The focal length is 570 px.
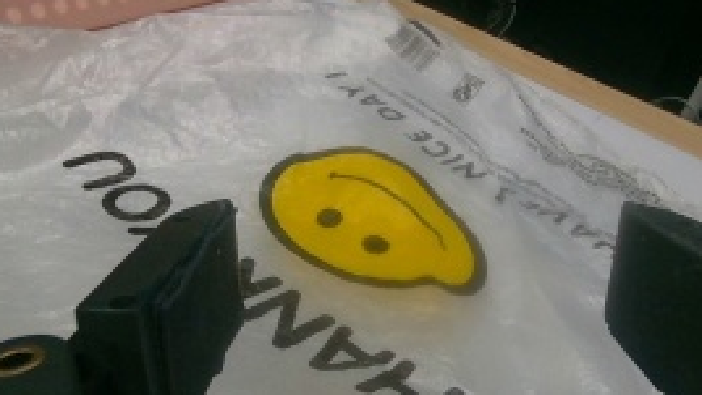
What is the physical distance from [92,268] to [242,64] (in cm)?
20.8

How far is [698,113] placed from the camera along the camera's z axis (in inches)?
58.29

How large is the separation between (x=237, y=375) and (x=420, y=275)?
89mm

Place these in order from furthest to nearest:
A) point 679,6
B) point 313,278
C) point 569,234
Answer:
point 679,6 > point 569,234 > point 313,278

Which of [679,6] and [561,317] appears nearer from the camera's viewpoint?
[561,317]

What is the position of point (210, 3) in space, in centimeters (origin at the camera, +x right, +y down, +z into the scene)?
(-11.5, -16.0, 48.4)

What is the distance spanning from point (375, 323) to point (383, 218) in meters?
0.06

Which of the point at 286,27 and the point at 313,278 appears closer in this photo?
the point at 313,278

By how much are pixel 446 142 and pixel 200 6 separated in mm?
263

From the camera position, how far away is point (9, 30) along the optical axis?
37.1 centimetres

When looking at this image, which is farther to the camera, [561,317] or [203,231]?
[561,317]

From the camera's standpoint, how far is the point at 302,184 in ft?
0.92

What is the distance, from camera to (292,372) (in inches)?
8.25

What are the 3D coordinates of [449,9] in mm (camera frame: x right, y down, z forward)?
(304, -578, 1758)

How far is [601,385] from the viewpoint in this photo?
0.710 feet

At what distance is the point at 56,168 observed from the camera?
29.1 centimetres

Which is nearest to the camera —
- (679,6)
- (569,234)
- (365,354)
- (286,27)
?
(365,354)

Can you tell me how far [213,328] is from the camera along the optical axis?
0.283ft

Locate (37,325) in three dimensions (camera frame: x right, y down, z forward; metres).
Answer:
(-0.116, 0.048, 0.216)

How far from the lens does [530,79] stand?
0.47m

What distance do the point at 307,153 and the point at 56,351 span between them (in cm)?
24.9

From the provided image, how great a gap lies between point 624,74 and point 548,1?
0.38 meters

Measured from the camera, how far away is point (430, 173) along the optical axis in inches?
12.04
